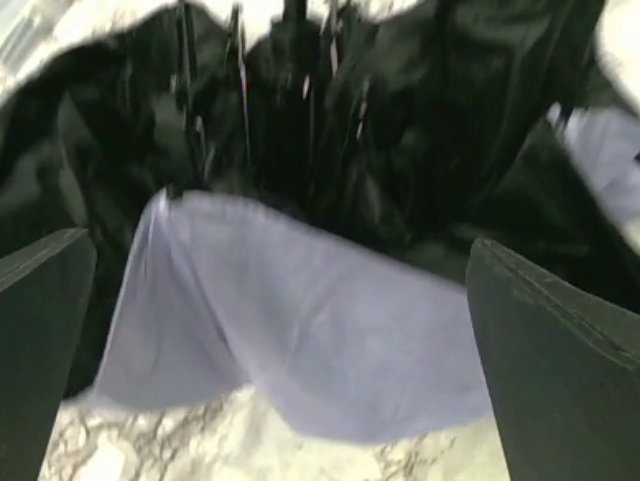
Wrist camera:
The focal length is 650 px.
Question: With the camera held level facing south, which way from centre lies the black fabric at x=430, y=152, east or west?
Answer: west

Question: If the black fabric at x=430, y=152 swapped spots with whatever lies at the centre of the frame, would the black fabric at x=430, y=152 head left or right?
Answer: left

